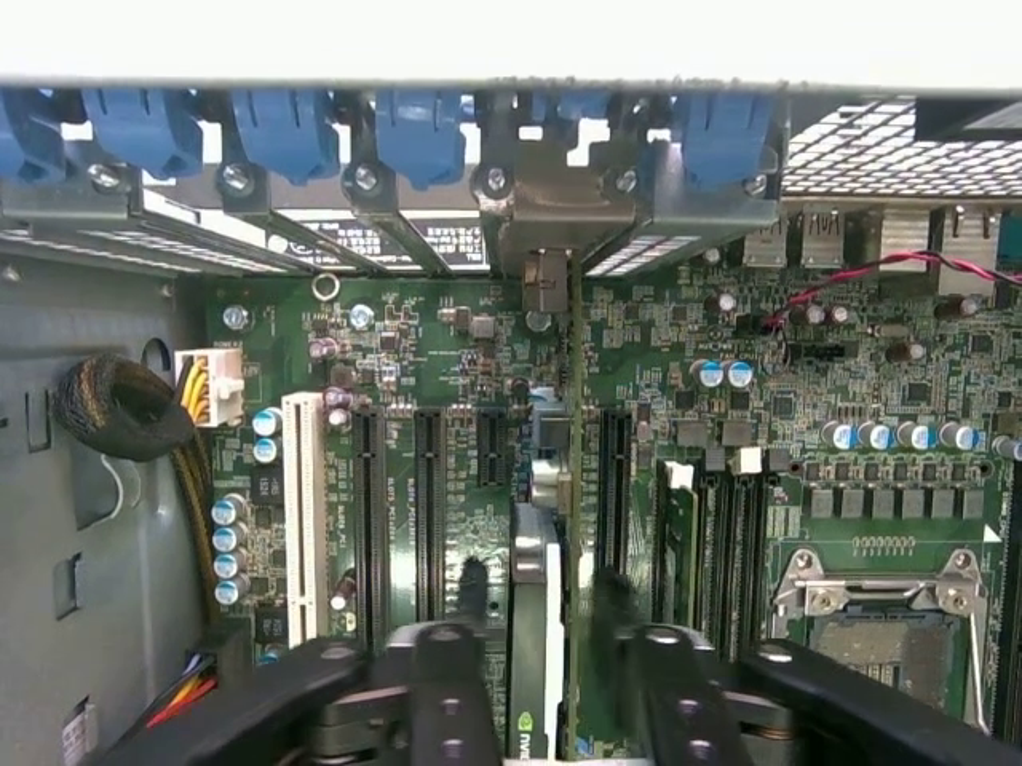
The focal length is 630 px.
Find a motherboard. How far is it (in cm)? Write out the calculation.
Location: (796, 479)
Edge pixels: (235, 526), (1010, 492)
Size in the image = √((1010 - 235)² + (526 - 492)²) = 776 px
Physical size ≈ 26.6 cm
Distance = focal length × physical size / size in the image = 630 × 26.6 / 776 = 21.6 cm
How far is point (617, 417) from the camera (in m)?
0.204
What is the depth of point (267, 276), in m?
0.205
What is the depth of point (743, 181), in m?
0.099
